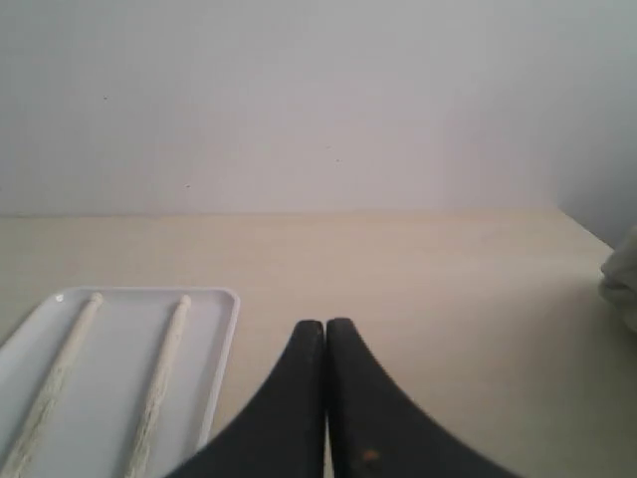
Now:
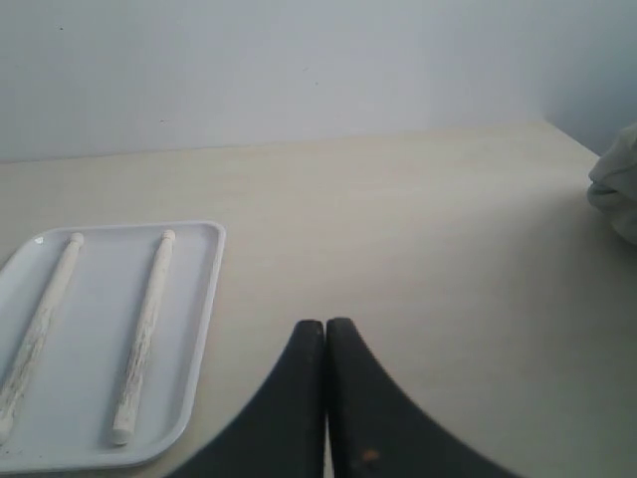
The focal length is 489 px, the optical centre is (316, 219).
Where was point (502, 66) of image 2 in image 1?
[514, 155]
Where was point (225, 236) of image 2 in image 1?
[239, 304]
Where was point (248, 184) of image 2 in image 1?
[264, 253]
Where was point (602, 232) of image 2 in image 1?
[614, 327]
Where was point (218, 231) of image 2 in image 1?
[233, 299]
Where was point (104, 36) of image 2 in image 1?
[141, 107]
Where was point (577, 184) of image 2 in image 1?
[590, 276]
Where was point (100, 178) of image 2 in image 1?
[122, 238]
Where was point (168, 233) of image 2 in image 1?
[184, 298]
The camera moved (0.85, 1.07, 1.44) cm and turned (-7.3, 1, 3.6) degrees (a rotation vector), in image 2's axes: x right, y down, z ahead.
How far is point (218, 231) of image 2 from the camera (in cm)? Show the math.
In image 1: (233, 299)
Lens distortion: small
With the camera's turn undone = (233, 299) rotated by (7.3, -1, -3.6) degrees = (229, 241)
Disparity in x = 229 - 218 = 11 px
Pixels from centre = 229 - 316 = -87 px
Depth = (focal length * move right - pixels from centre * move ahead) / disparity = (489 * 0.85 - (-87) * 1.44) / 11 = (415.65 - (-125.28)) / 11 = 540.93 / 11 = 49.2 cm
